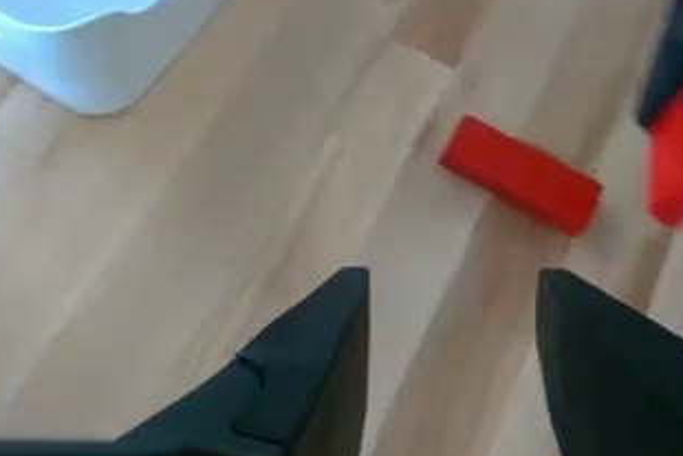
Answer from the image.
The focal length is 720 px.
The red bar near (490, 159), length end to end in cm?
approximately 7.4 centimeters
Find the true width of the red bar near (490, 159). Give it in cm.
approximately 2.9 centimeters
What's the depth of the red bar near (490, 159) in this frame in cm?
approximately 33.5 centimeters
